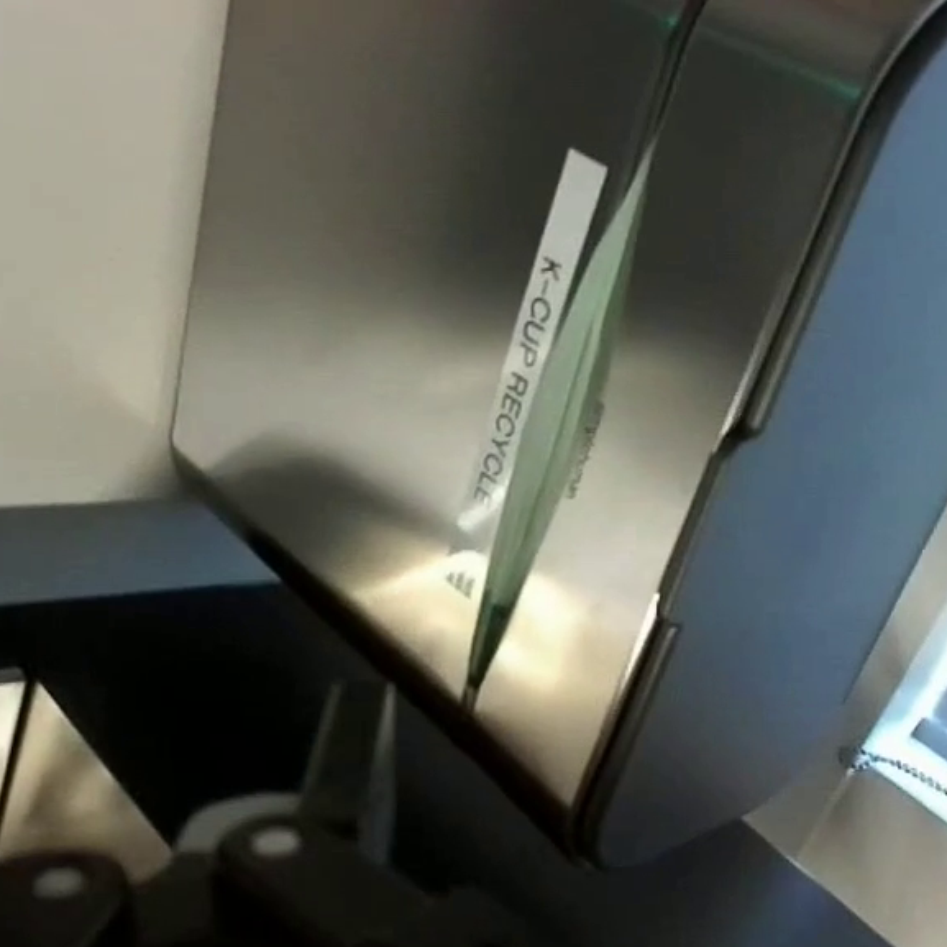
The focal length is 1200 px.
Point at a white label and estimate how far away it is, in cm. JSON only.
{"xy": [575, 205], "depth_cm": 28.2}
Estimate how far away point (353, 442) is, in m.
0.358
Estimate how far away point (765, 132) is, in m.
0.245
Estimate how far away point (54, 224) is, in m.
0.365
